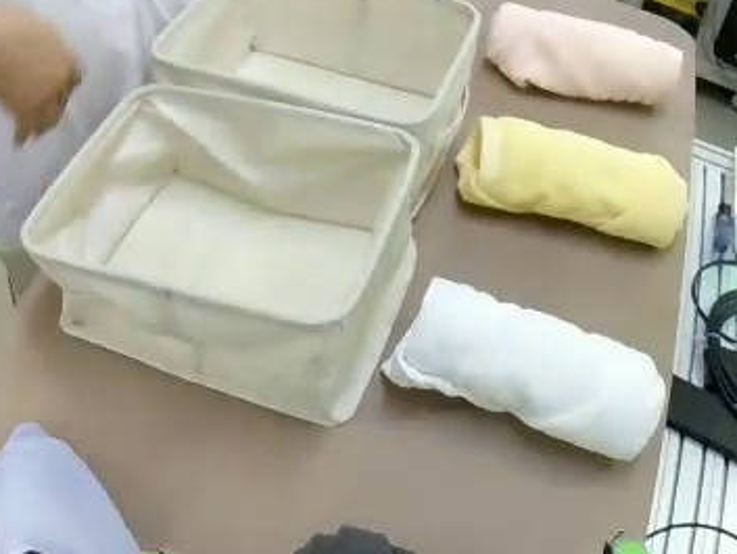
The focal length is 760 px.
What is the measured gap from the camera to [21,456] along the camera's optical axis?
1.645 ft

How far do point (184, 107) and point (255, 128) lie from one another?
0.07 metres

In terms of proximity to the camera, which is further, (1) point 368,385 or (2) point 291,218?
(2) point 291,218

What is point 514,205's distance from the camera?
29.13 inches

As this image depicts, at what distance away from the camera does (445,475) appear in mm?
585

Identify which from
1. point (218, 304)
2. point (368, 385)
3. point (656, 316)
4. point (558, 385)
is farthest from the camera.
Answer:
point (656, 316)

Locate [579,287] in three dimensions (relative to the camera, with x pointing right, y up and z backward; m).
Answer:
(0.203, -0.008, -0.714)

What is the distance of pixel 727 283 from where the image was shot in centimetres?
92.5

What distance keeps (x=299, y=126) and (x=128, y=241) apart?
0.20 m

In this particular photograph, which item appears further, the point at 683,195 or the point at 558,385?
the point at 683,195

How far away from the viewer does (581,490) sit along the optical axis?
1.919 feet

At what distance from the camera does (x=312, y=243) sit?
2.336ft

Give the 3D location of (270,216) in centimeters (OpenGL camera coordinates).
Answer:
(-9.5, 5.9, -73.0)

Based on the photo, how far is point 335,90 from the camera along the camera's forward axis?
0.86 metres

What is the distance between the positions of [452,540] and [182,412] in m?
0.24

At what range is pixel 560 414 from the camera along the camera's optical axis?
56.1cm

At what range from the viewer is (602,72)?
0.85 metres

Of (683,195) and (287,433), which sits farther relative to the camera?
(683,195)

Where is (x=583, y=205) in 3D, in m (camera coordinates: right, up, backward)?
(0.209, 0.072, -0.719)

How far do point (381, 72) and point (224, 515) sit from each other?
53.7 cm

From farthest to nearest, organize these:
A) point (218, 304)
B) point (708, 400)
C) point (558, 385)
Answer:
point (708, 400)
point (558, 385)
point (218, 304)

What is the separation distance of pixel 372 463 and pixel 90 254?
32.0 cm

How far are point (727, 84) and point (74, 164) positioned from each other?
234.6 centimetres
